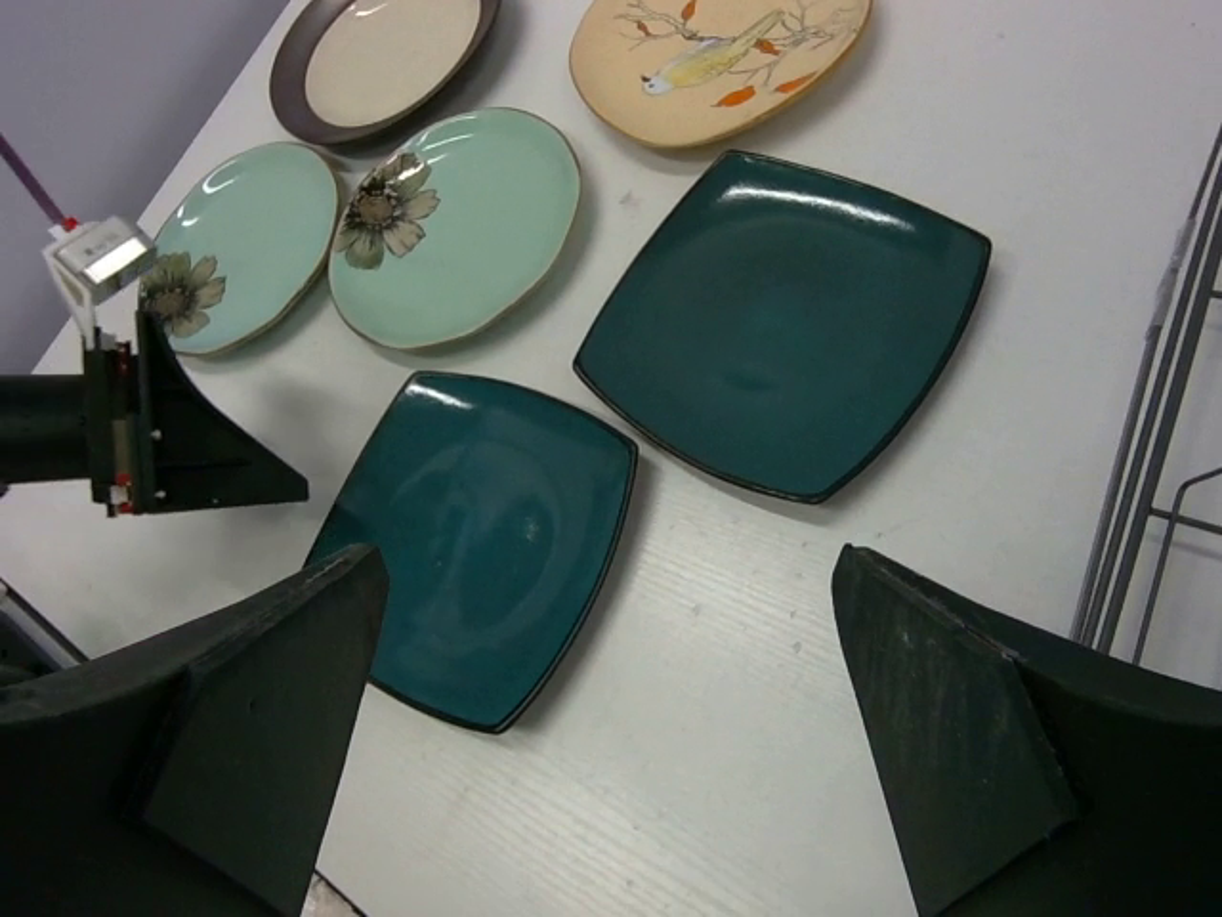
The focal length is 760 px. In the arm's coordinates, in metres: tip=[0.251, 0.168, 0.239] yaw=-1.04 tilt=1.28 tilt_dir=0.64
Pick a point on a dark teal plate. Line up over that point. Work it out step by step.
Dark teal plate: at (791, 314)
Going straight down, the gripper lands at: (779, 689)
Error right in the picture ≈ 0.025 m
Error up in the picture ≈ 0.195 m
Picture right, in the arm's axes = (cos(yaw), sin(yaw)) = (cos(-1.04), sin(-1.04)) = (0.506, -0.862)
Picture up, in the arm's axes = (-sin(yaw), cos(yaw)) = (0.862, 0.506)
Move = error right × picture right + error up × picture up = 0.025 × (0.506, -0.862) + 0.195 × (0.862, 0.506) = (0.181, 0.077) m
Goal = tip + move = (0.251, 0.168) + (0.181, 0.077) = (0.432, 0.245) m
Length of the move = √(0.181² + 0.077²) = 0.197 m
Lined up to begin with (within 0.02 m)? 0.197 ≥ 0.02, so no
